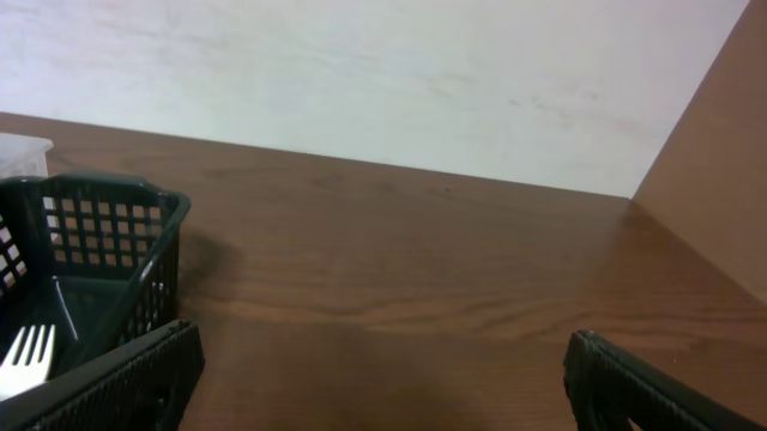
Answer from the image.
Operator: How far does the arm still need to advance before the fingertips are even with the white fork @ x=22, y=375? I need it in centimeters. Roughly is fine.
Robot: ~10 centimeters
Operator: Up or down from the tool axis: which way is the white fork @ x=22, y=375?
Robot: down
